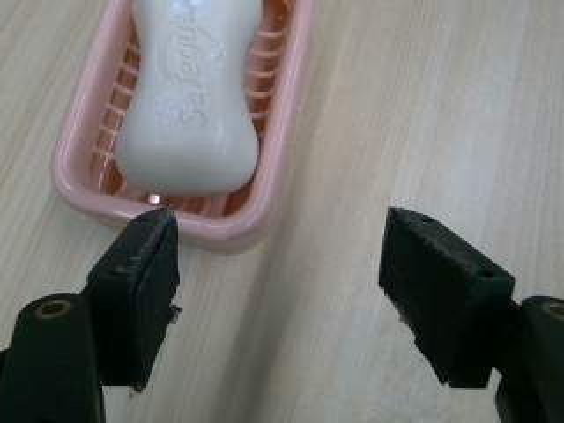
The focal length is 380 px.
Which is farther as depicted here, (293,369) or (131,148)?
(293,369)

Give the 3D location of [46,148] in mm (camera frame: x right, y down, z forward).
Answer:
(-110, -29, 169)

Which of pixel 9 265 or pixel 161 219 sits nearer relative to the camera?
pixel 161 219

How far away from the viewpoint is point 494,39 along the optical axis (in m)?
0.189

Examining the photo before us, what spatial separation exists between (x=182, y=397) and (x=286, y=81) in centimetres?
13.1

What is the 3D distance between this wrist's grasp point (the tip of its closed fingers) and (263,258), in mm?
52

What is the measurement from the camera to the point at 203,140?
0.126 meters

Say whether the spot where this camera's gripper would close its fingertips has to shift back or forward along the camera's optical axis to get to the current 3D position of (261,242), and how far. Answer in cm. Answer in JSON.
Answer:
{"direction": "forward", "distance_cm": 5.1}

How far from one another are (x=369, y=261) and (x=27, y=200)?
0.506ft

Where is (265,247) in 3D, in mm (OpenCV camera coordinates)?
(-8, 16, 164)

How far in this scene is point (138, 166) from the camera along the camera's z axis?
0.416 ft

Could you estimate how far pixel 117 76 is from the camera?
0.155 m

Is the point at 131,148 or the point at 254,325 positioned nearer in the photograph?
the point at 131,148

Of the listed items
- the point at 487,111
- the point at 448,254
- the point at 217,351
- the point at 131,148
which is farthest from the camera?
the point at 487,111

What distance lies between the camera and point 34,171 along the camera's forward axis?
0.166 meters

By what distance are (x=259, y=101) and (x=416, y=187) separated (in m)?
0.078

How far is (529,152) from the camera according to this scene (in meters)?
0.179

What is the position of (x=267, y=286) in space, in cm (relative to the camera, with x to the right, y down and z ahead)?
(-0.7, 3.2, 16.1)

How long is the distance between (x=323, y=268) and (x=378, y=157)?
0.182ft

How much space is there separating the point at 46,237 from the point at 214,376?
0.312 ft

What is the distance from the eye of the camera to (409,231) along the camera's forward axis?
8.9cm

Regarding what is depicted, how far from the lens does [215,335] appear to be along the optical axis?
6.15 inches

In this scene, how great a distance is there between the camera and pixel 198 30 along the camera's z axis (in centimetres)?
13.1

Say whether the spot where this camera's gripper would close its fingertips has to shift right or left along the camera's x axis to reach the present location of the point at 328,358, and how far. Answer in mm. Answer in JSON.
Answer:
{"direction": "right", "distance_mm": 20}

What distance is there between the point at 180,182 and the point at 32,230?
3.31 inches

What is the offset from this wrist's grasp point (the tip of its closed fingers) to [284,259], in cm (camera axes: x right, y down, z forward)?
(0.2, 1.3, 5.0)

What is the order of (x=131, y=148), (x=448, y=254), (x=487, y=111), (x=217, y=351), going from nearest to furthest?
(x=448, y=254) → (x=131, y=148) → (x=217, y=351) → (x=487, y=111)
